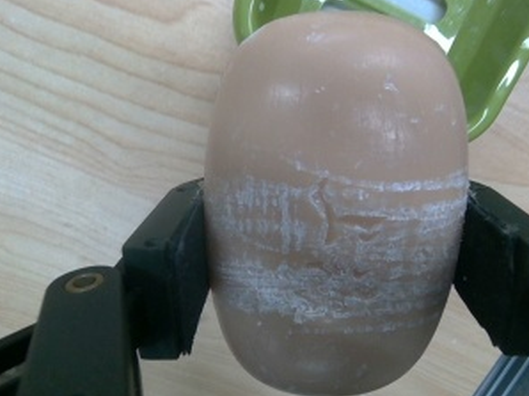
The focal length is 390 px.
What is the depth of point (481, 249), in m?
0.082
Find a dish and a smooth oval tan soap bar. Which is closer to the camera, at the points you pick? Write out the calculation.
Dish: at (499, 34), depth: about 13.3 cm
Smooth oval tan soap bar: at (334, 194), depth: about 6.9 cm
Comparison: 6.9 < 13.3
Closer to the camera: smooth oval tan soap bar
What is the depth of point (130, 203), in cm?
17.0
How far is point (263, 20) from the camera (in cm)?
11.6
